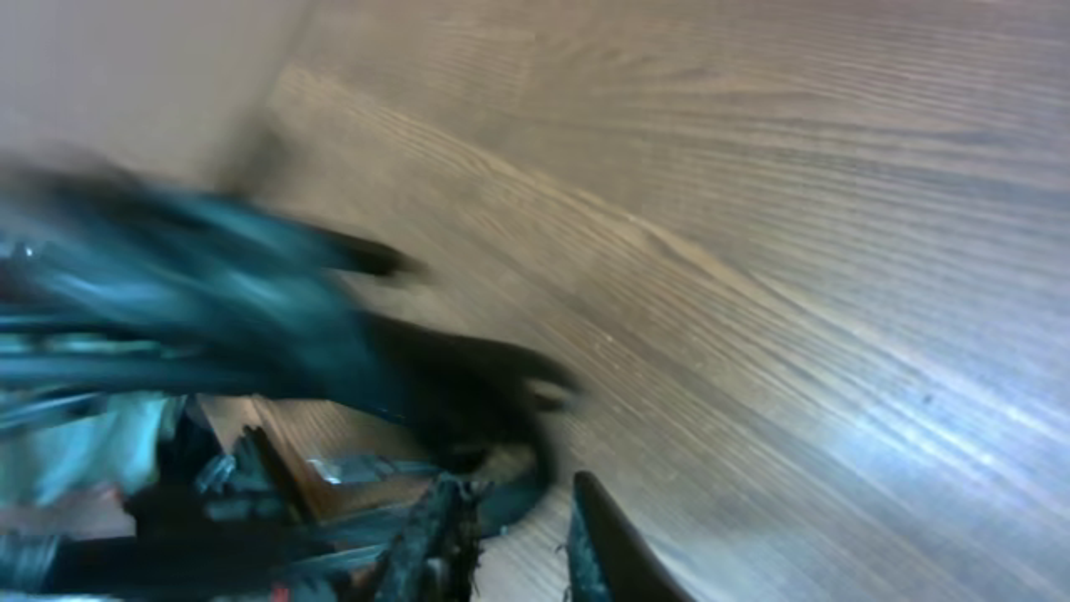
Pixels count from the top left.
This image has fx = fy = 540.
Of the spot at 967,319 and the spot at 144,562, the spot at 967,319 is lower.
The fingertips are 25.3 cm off the table.
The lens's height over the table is 33.7 cm.
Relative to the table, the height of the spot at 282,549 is 5.3 cm.
